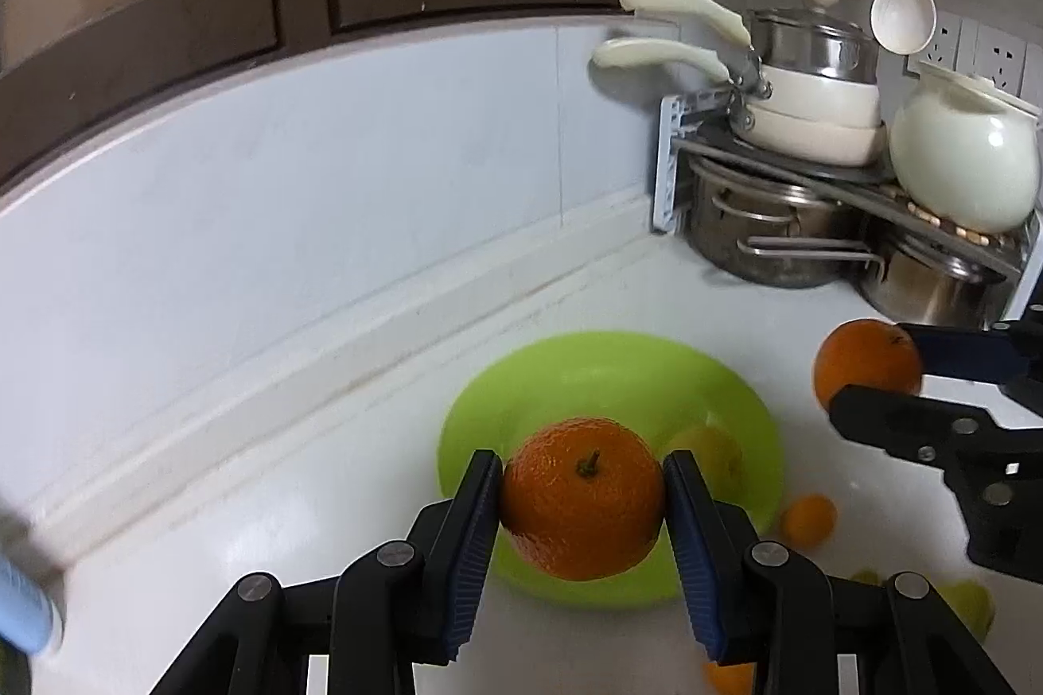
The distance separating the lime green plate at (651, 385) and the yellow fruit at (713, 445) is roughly 10.4 centimetres.
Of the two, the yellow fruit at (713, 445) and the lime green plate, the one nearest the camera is the yellow fruit.
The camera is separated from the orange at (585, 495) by 9.8 centimetres.
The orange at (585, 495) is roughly 3.6 centimetres across.
